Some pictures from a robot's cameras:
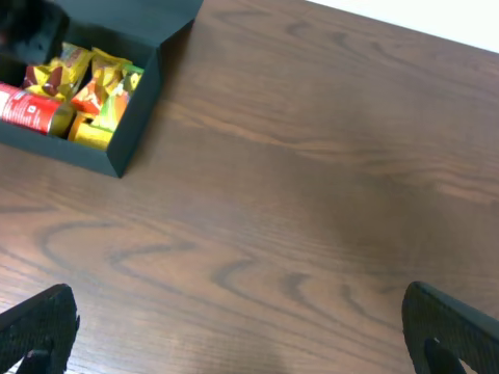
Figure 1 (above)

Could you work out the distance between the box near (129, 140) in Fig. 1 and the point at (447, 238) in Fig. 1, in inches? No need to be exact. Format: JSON {"result_in": 19}
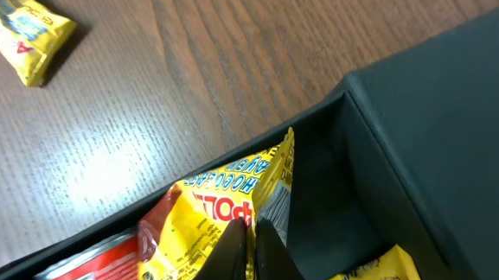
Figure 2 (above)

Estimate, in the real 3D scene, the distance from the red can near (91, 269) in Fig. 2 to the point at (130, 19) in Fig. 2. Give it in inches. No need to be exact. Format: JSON {"result_in": 6}
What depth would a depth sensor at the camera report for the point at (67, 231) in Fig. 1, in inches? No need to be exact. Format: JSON {"result_in": 17}
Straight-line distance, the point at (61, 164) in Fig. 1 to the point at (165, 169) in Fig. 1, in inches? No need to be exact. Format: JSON {"result_in": 6}
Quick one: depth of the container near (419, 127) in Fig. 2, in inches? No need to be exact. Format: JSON {"result_in": 4}
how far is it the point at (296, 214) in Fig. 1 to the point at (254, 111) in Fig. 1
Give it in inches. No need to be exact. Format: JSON {"result_in": 7}
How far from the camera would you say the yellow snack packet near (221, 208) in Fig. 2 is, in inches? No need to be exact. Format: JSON {"result_in": 4}
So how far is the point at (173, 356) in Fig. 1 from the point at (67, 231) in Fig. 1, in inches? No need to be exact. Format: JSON {"result_in": 8}
